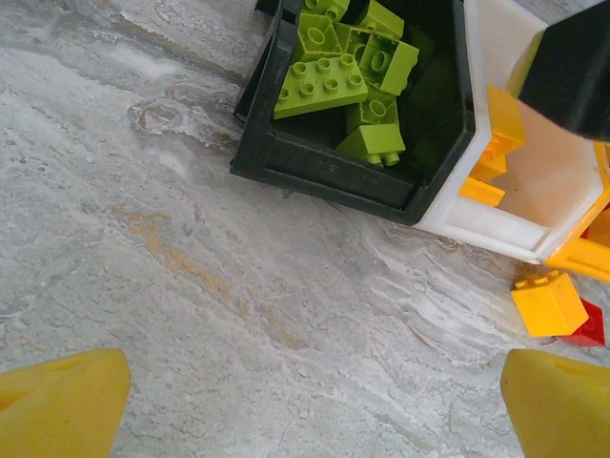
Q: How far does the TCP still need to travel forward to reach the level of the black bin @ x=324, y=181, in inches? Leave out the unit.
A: 5.1
